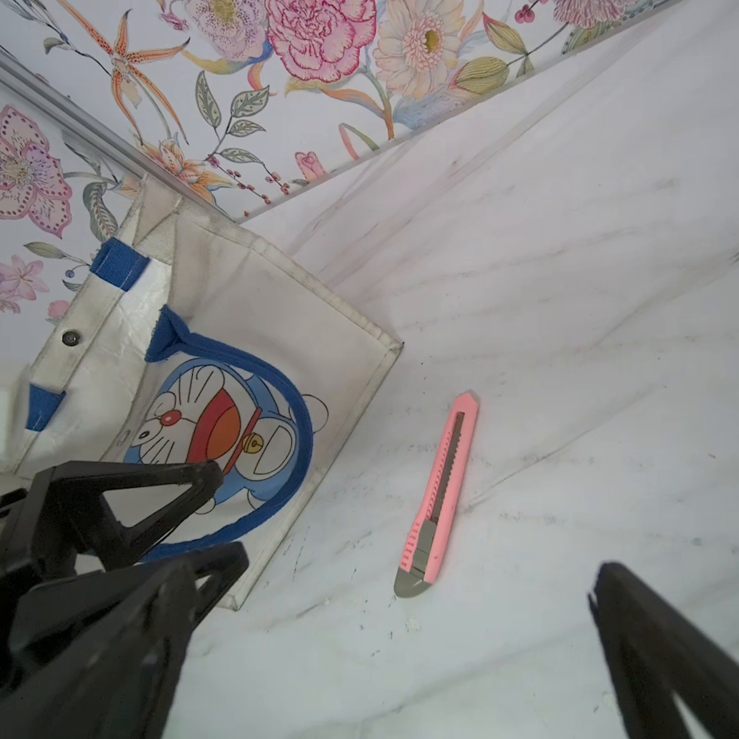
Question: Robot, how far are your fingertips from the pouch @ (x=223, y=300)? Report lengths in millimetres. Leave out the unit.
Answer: 277

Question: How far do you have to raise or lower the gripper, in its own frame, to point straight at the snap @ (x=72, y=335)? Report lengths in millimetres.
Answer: down by 66

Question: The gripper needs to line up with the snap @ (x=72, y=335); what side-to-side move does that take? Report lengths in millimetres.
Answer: left by 292

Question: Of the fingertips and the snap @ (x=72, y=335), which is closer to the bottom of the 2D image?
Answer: The fingertips

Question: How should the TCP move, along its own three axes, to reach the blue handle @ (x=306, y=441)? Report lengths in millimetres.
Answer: left by 79, down by 142, forward by 235

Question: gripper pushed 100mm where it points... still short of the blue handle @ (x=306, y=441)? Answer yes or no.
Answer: Yes

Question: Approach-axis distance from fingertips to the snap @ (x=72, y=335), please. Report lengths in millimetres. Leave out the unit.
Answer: 278

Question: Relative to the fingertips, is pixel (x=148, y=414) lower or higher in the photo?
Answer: Higher

